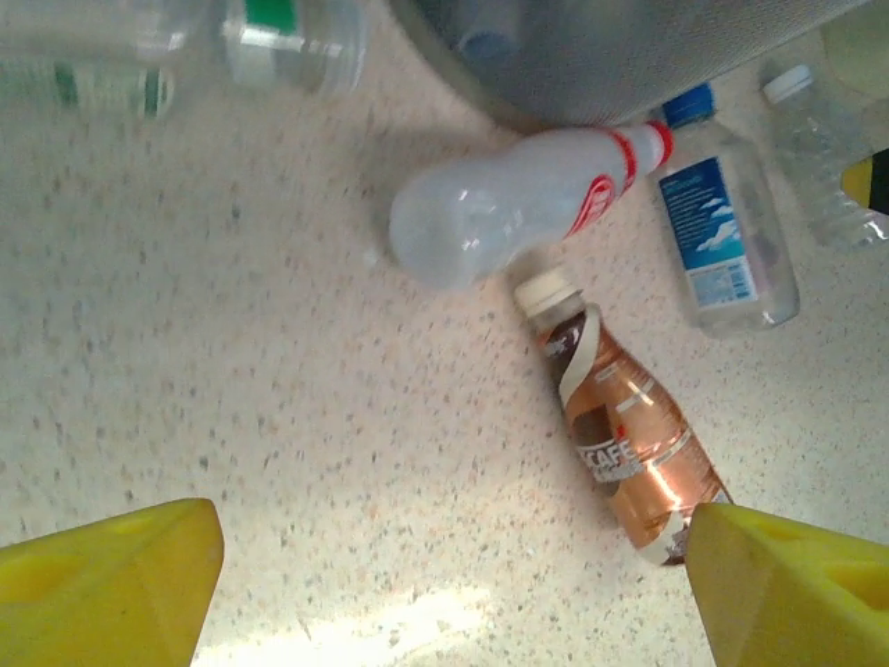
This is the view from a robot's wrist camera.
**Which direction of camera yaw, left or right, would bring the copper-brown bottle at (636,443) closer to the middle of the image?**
right

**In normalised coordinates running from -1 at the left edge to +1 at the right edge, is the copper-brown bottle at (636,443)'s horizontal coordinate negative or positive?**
positive

